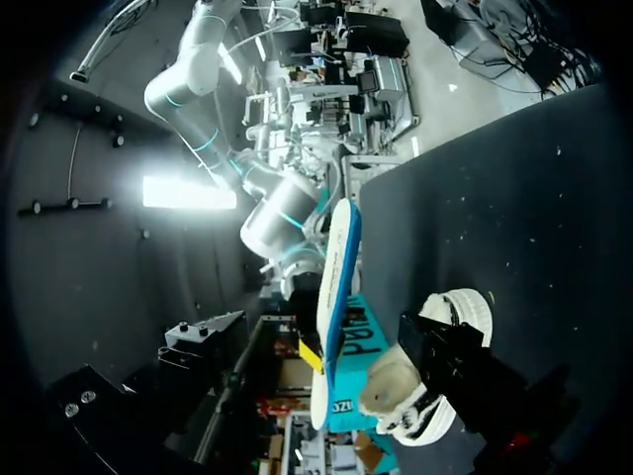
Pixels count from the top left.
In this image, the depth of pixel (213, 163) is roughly 55.1 cm.
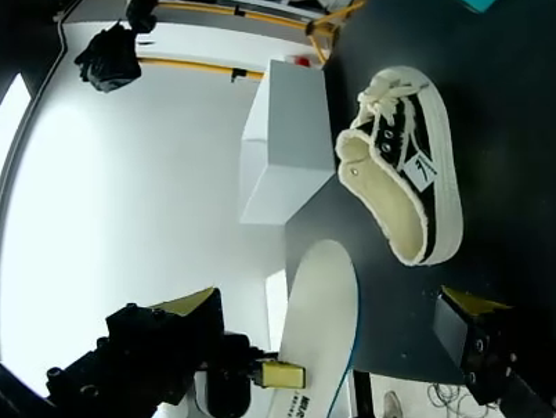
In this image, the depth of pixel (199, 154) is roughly 183.2 cm.
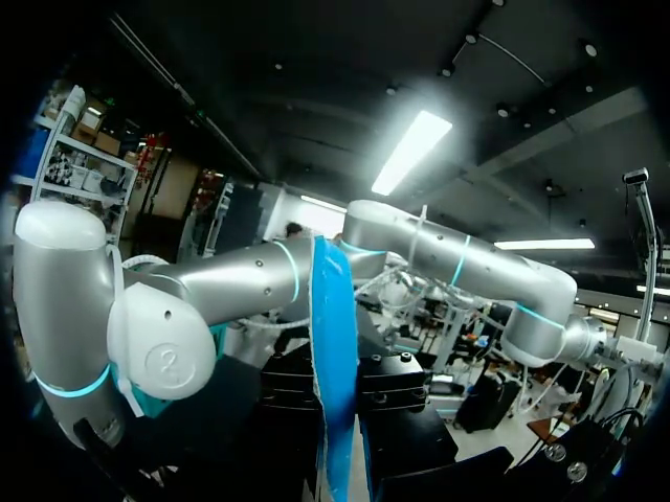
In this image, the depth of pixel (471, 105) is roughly 138.6 cm.
